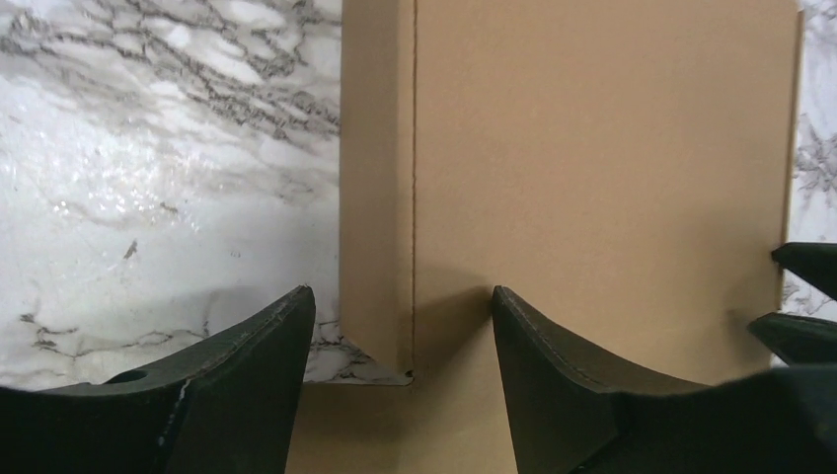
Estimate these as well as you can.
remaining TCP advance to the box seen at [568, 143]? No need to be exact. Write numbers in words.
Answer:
fifty-three millimetres
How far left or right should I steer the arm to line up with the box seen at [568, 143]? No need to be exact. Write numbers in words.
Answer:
right by sixty-four millimetres
